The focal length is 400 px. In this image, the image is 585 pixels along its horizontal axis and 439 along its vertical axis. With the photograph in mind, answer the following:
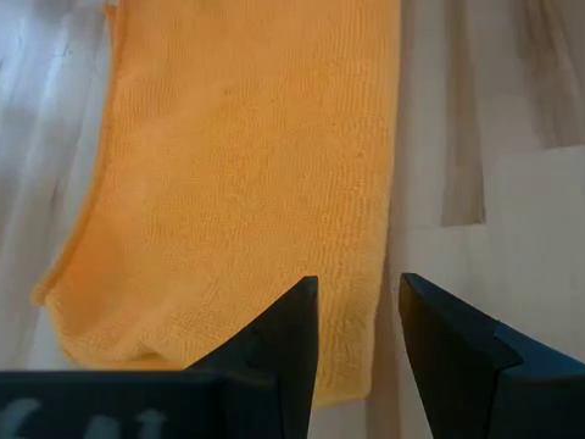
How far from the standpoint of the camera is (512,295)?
136mm

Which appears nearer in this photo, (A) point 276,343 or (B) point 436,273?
(A) point 276,343

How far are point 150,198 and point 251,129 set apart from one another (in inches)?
2.24

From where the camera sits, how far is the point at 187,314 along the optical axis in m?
0.159

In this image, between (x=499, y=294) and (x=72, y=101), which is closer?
(x=499, y=294)

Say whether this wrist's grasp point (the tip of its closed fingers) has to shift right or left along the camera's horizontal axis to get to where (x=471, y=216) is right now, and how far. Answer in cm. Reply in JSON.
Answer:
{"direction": "right", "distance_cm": 5.3}

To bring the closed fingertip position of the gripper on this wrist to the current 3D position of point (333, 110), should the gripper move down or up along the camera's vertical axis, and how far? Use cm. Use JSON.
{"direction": "up", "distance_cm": 6.5}

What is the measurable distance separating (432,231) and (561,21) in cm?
10.6

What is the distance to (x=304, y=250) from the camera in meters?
0.149

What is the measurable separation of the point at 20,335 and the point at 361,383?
7.87 inches

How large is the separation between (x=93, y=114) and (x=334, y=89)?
176 mm

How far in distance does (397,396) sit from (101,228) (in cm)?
15.0

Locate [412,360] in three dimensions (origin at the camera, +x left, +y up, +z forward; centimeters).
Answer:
(-2.9, -3.4, 9.3)

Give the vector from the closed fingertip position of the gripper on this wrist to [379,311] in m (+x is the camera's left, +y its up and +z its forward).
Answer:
(-0.015, -0.014, 0.037)

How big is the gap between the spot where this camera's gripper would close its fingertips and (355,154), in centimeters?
6.5

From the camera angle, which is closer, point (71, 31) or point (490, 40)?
point (490, 40)

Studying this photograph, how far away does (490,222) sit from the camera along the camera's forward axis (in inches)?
5.79

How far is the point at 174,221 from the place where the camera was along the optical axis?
0.580 feet

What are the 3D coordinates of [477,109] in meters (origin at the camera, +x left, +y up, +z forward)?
(-0.079, 0.047, 0.163)

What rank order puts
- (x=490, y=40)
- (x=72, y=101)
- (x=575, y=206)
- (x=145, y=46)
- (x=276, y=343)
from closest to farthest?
(x=276, y=343) < (x=575, y=206) < (x=490, y=40) < (x=145, y=46) < (x=72, y=101)

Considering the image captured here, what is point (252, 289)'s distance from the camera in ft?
0.499

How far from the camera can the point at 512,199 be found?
14.6cm

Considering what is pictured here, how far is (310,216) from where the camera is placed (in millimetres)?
152

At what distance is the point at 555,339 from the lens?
127 millimetres

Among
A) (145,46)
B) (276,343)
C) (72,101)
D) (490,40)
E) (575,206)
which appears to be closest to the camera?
(276,343)

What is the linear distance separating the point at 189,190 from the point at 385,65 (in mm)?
100

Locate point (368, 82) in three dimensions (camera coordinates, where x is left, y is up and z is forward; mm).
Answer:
(-32, 57, 161)
